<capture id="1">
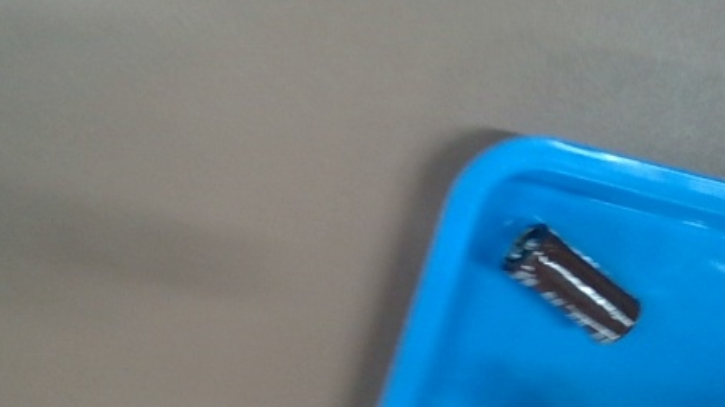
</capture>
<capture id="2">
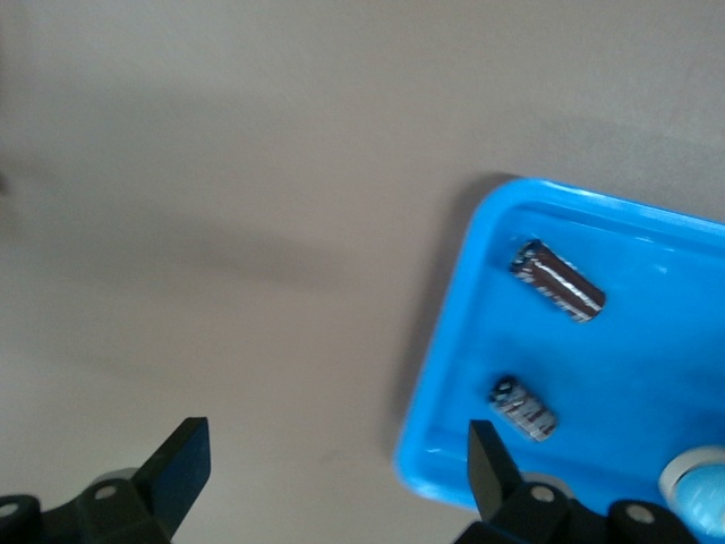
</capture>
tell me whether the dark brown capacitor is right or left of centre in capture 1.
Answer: Right
